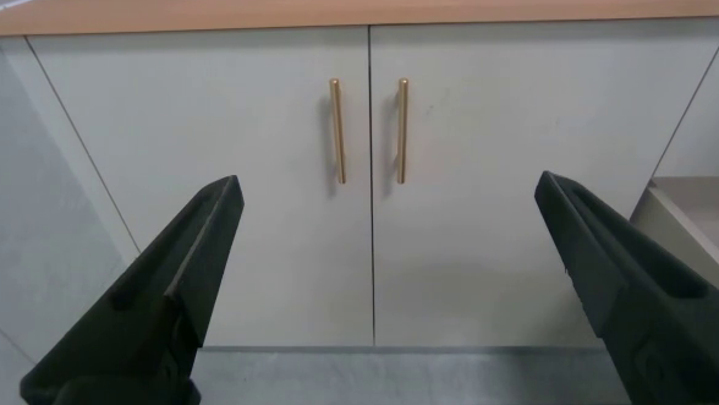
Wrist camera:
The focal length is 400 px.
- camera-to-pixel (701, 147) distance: 0.52m
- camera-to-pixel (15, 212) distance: 0.49m
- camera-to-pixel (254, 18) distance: 0.43m
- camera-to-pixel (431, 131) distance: 0.52m
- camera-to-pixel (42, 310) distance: 0.52m
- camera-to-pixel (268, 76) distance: 0.47m
